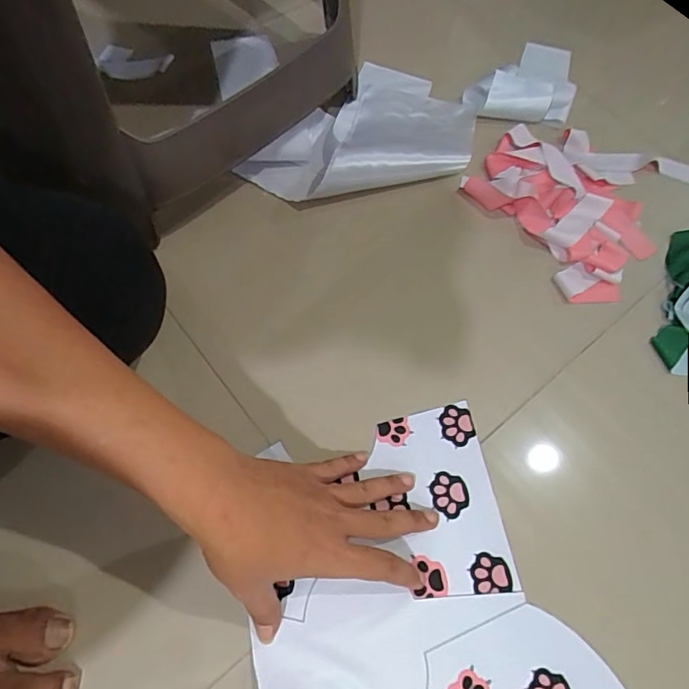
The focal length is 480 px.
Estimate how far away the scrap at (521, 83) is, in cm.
62.2
